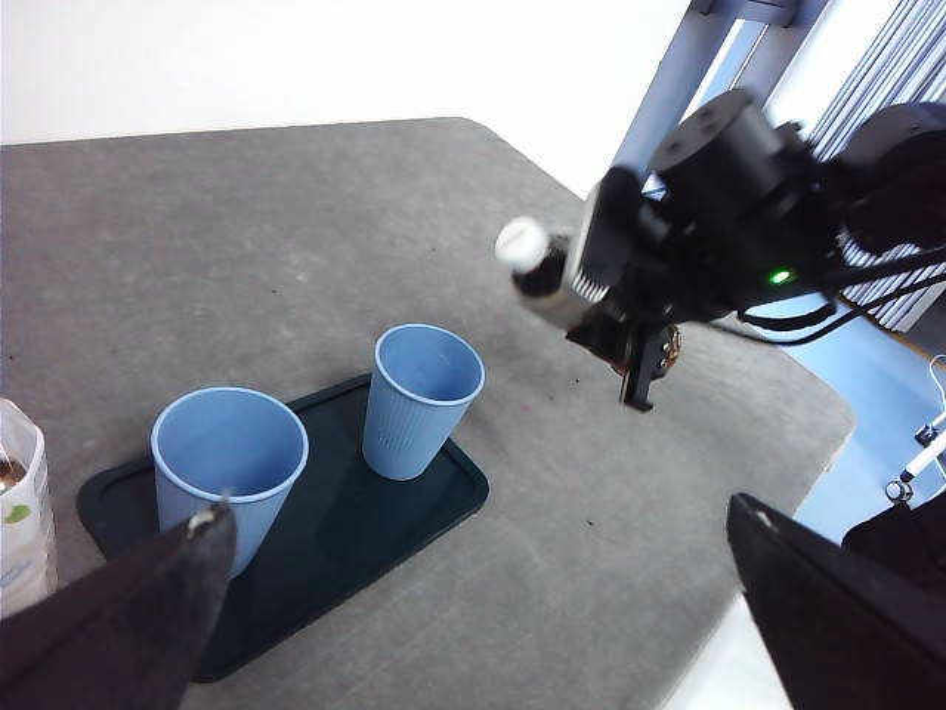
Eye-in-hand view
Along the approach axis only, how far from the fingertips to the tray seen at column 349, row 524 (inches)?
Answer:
12.4 inches
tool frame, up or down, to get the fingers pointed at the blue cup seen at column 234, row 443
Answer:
Down
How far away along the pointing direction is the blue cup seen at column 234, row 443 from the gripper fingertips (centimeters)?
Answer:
27.5 centimeters
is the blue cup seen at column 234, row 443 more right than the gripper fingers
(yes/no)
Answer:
No
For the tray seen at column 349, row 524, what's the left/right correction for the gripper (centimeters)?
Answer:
10.0 centimeters left
